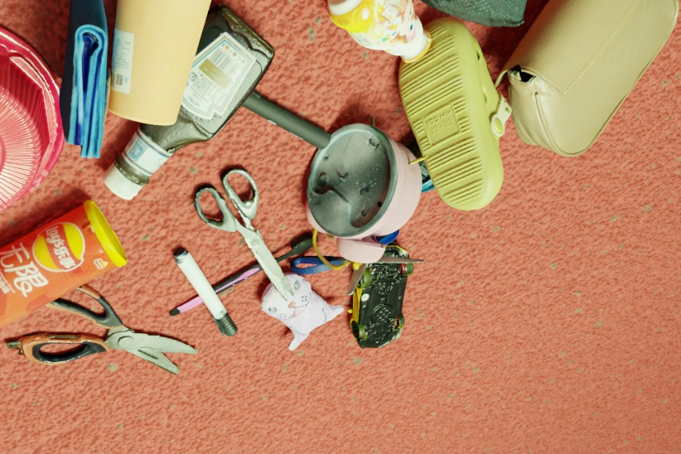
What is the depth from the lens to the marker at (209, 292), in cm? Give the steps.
Edge pixels: (177, 248), (232, 335)
Real size parallel to the image plane: about 11.4 cm
Size in pixels = sqrt((232 - 177)^2 + (335 - 248)^2) = 103 px
Focal length: about 760 px
Depth = focal length * real size / size in pixels = 760 * 11.4 / 103 = 84.1 cm
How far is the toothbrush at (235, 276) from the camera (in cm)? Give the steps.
Edge pixels: (171, 315), (310, 235)
Real size parallel to the image plane: about 18.1 cm
Size in pixels = sqrt((310 - 171)^2 + (315 - 235)^2) = 160 px
Depth = focal length * real size / size in pixels = 760 * 18.1 / 160 = 86.0 cm
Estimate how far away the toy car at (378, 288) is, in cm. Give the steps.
Edge pixels: (389, 244), (373, 347)
Real size parallel to the image plane: about 12.9 cm
Size in pixels = sqrt((389 - 373)^2 + (347 - 244)^2) = 104 px
Depth = focal length * real size / size in pixels = 760 * 12.9 / 104 = 94.3 cm
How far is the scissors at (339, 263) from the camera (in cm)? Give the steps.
Edge pixels: (289, 263), (422, 261)
Real size parallel to the image plane: about 14.5 cm
Size in pixels = sqrt((422 - 289)^2 + (263 - 261)^2) = 133 px
Depth = focal length * real size / size in pixels = 760 * 14.5 / 133 = 82.9 cm
